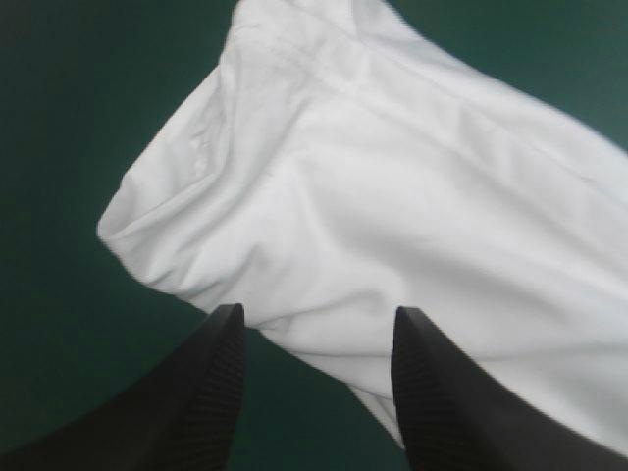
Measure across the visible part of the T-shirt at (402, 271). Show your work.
True span: about 16.1 cm
Opposite edges: (337, 378), (514, 89)
Span in the image = sqrt((514 - 337)^2 + (378 - 89)^2) = 339 px
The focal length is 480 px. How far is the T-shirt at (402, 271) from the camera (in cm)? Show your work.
Depth = focal length * true span / span in the image = 480 * 16.1 / 339 = 22.8 cm
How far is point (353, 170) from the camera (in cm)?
23.8
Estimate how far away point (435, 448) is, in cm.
8.7
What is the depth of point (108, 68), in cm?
35.2
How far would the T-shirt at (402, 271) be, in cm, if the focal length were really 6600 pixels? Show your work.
Depth = focal length * true span / span in the image = 6600 * 16.1 / 339 = 313.5 cm
